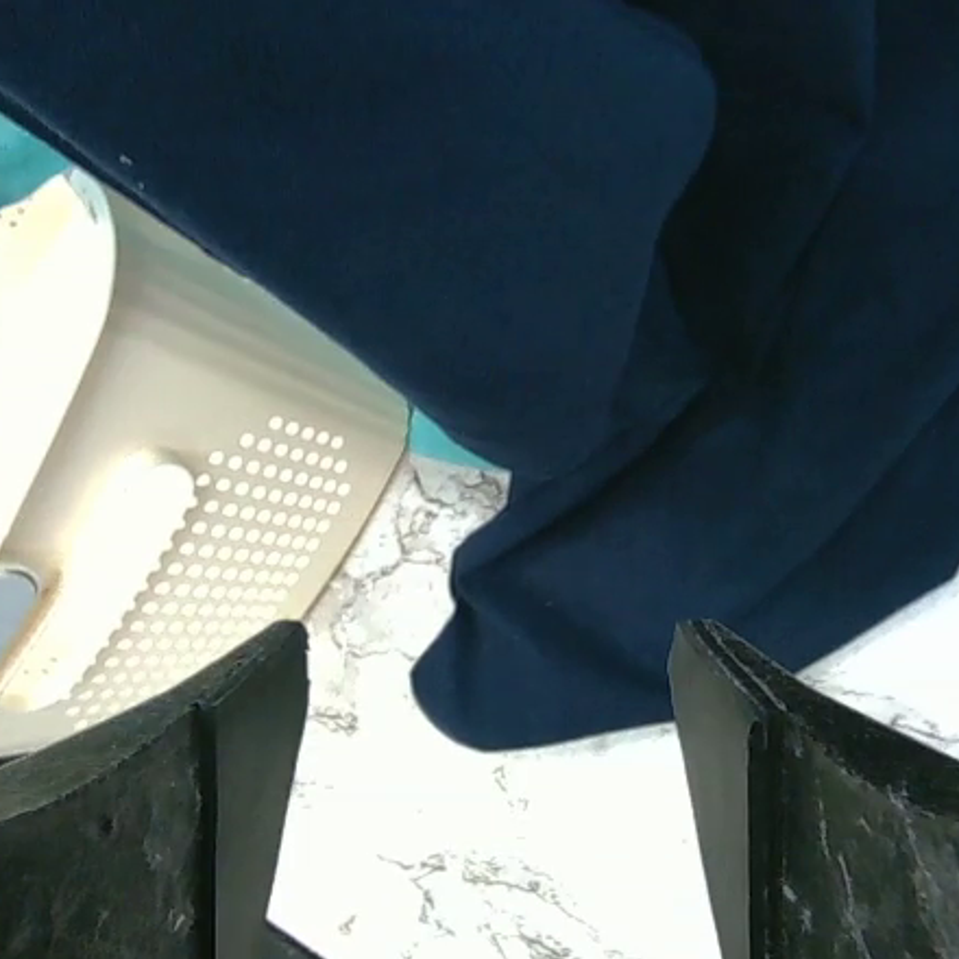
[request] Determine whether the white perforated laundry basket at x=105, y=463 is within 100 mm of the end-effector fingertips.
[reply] No.
